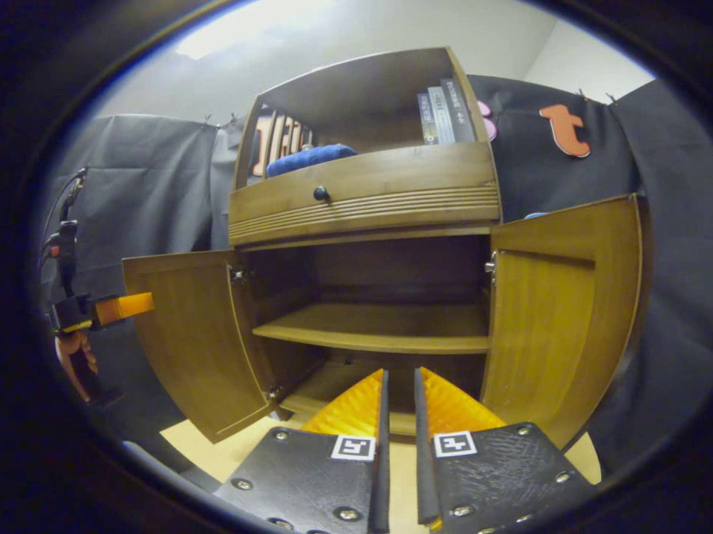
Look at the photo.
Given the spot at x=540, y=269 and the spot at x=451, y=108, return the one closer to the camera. The spot at x=540, y=269
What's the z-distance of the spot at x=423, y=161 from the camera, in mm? Approximately 325 mm
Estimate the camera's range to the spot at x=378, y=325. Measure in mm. Approximately 506 mm
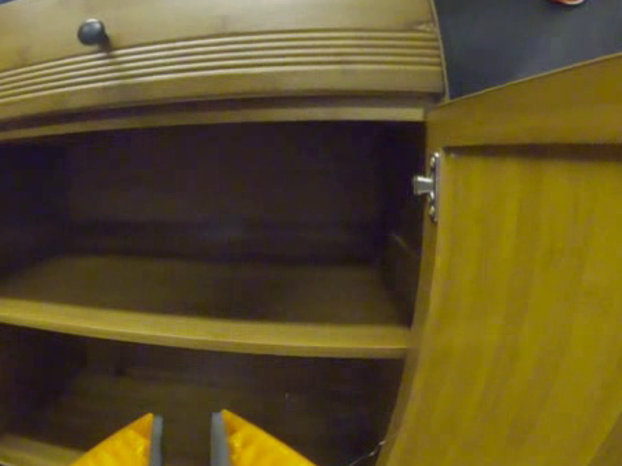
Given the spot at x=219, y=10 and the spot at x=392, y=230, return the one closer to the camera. The spot at x=219, y=10
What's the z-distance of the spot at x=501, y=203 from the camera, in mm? Approximately 219 mm
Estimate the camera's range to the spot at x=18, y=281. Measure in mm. Approximately 469 mm
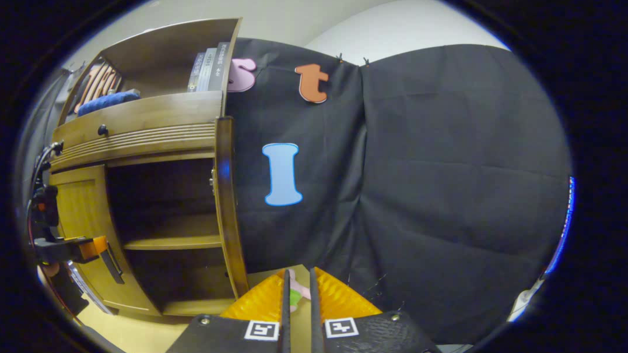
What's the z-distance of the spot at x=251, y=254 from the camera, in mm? Approximately 767 mm
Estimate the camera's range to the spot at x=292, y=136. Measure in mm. Approximately 844 mm
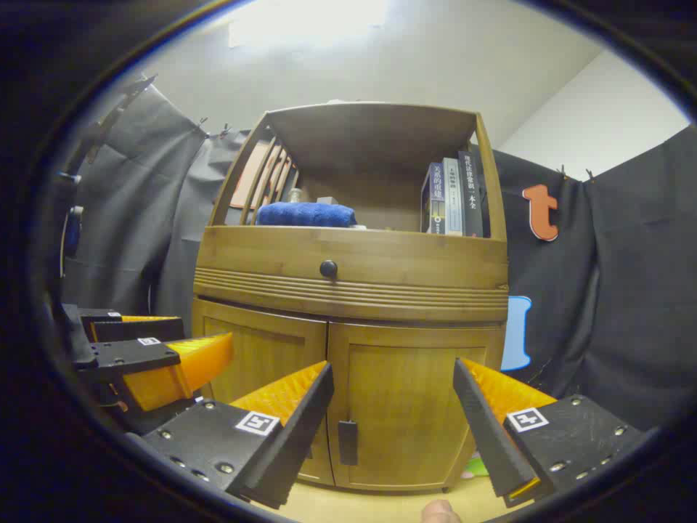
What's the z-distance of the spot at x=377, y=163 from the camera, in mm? Approximately 721 mm
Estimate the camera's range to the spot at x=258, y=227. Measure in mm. Approximately 368 mm
